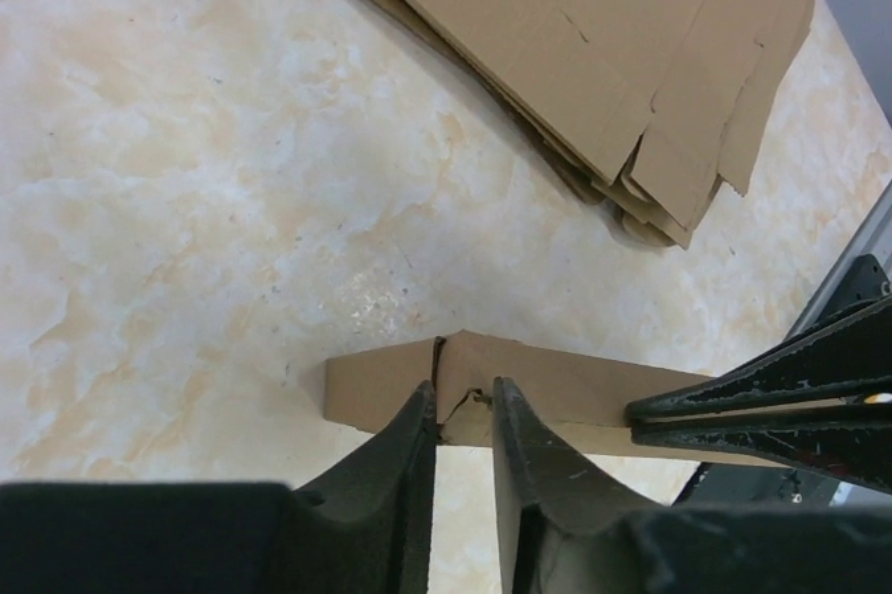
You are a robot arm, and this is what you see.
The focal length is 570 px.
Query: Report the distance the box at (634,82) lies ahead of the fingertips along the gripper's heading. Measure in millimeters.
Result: 262 mm or so.
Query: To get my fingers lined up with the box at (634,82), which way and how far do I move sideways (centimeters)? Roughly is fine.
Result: 10 cm right, more or less.
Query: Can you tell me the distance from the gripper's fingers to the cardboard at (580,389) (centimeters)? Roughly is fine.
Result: About 4 cm.
